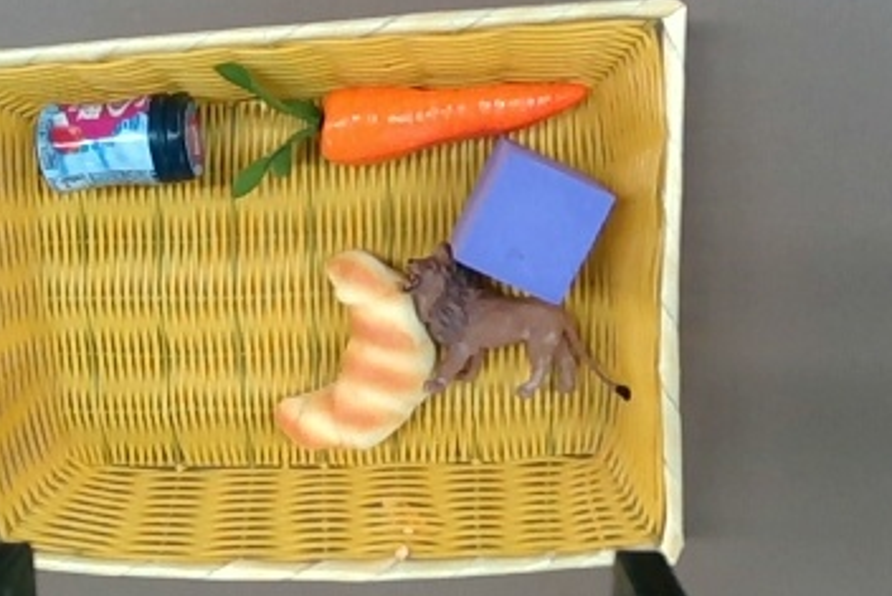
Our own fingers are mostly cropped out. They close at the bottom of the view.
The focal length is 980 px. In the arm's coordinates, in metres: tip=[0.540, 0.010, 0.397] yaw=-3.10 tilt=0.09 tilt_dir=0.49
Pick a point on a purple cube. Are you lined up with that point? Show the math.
Purple cube: pixel (530, 221)
Where the gripper would land: (431, 211)
Error right in the picture: about 0.051 m
Error up in the picture: about 0.005 m
Picture right, in the arm's axes = (cos(yaw), sin(yaw)) = (cos(-3.10), sin(-3.10)) = (-0.999, -0.042)
Picture up, in the arm's axes = (-sin(yaw), cos(yaw)) = (0.042, -0.999)
Move = error right * picture right + error up * picture up = 0.051 * (-0.999, -0.042) + 0.005 * (0.042, -0.999) = (-0.051, -0.007) m
Target = tip + move = (0.540, 0.010) + (-0.051, -0.007) = (0.489, 0.003) m
Length of the move = sqrt((-0.051)^2 + (-0.007)^2) = 0.051 m
Lined up (within 0.02 m)? 0.051 >= 0.02, so no
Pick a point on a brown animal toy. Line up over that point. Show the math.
Brown animal toy: pixel (470, 318)
Where the gripper would land: (431, 211)
Error right in the picture: about 0.021 m
Error up in the picture: about -0.053 m
Picture right, in the arm's axes = (cos(yaw), sin(yaw)) = (cos(-3.10), sin(-3.10)) = (-0.999, -0.042)
Picture up, in the arm's axes = (-sin(yaw), cos(yaw)) = (0.042, -0.999)
Move = error right * picture right + error up * picture up = 0.021 * (-0.999, -0.042) + (-0.053) * (0.042, -0.999) = (-0.023, 0.052) m
Target = tip + move = (0.540, 0.010) + (-0.023, 0.052) = (0.517, 0.062) m
Length of the move = sqrt((-0.023)^2 + 0.052^2) = 0.057 m
Already lined up (within 0.02 m)? 0.057 >= 0.02, so no
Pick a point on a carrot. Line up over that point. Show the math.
Carrot: pixel (361, 123)
Where the gripper would land: (431, 211)
Error right in the picture: about -0.035 m
Error up in the picture: about 0.052 m
Picture right, in the arm's axes = (cos(yaw), sin(yaw)) = (cos(-3.10), sin(-3.10)) = (-0.999, -0.042)
Picture up, in the arm's axes = (-sin(yaw), cos(yaw)) = (0.042, -0.999)
Move = error right * picture right + error up * picture up = -0.035 * (-0.999, -0.042) + 0.052 * (0.042, -0.999) = (0.037, -0.050) m
Target = tip + move = (0.540, 0.010) + (0.037, -0.050) = (0.577, -0.040) m
Length of the move = sqrt(0.037^2 + (-0.050)^2) = 0.062 m
Already lined up (within 0.02 m)? 0.062 >= 0.02, so no
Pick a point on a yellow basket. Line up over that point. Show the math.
Yellow basket: pixel (130, 325)
Where the gripper would land: (431, 211)
Error right in the picture: about -0.178 m
Error up in the picture: about -0.068 m
Picture right, in the arm's axes = (cos(yaw), sin(yaw)) = (cos(-3.10), sin(-3.10)) = (-0.999, -0.042)
Picture up, in the arm's axes = (-sin(yaw), cos(yaw)) = (0.042, -0.999)
Move = error right * picture right + error up * picture up = -0.178 * (-0.999, -0.042) + (-0.068) * (0.042, -0.999) = (0.175, 0.075) m
Target = tip + move = (0.540, 0.010) + (0.175, 0.075) = (0.715, 0.085) m
Length of the move = sqrt(0.175^2 + 0.075^2) = 0.190 m
Already lined up (within 0.02 m)? 0.190 >= 0.02, so no
